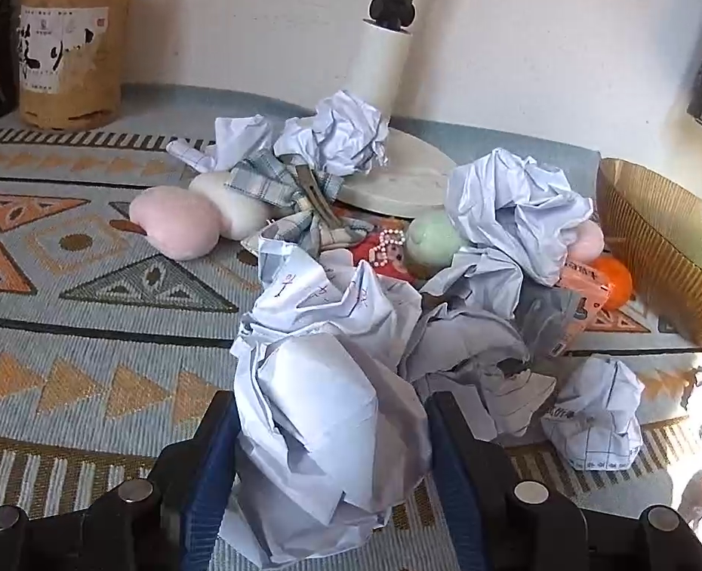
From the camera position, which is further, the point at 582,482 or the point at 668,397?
the point at 668,397

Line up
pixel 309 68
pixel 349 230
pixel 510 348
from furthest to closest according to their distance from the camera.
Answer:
1. pixel 309 68
2. pixel 349 230
3. pixel 510 348

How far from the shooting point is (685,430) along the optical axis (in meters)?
0.23

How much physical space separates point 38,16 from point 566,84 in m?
0.52

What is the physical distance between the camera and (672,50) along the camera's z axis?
1.421 feet

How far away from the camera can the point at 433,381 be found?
16.4 cm

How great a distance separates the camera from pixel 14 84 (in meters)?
0.32

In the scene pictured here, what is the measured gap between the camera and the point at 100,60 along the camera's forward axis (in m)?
0.29

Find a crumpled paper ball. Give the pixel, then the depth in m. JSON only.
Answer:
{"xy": [327, 427], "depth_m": 0.090}

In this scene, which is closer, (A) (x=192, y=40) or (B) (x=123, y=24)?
(B) (x=123, y=24)

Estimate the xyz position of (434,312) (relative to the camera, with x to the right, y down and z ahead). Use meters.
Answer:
(0.032, 0.010, 0.177)

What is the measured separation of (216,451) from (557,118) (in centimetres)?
53.3

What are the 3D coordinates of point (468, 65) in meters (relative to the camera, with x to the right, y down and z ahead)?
(0.123, -0.226, 0.430)

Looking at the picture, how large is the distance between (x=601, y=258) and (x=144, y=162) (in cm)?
34.0

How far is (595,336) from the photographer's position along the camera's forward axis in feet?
0.92

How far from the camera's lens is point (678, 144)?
0.53 m

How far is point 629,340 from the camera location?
28.7 centimetres

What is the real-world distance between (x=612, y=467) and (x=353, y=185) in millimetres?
235
